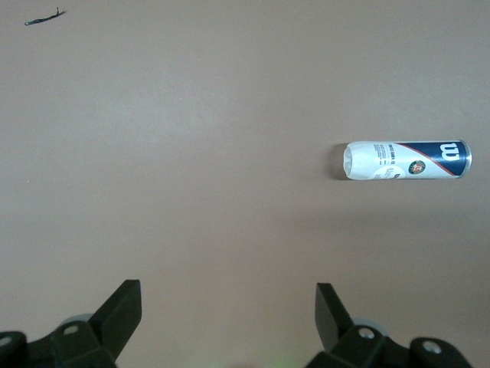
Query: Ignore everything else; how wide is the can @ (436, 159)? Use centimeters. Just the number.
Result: 6.7
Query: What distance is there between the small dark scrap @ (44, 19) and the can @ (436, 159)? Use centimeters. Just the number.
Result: 81.1
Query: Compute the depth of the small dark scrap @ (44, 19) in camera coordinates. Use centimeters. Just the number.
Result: 59.5
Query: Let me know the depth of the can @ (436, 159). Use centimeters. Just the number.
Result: 53.9
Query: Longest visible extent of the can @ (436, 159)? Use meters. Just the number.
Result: 0.225
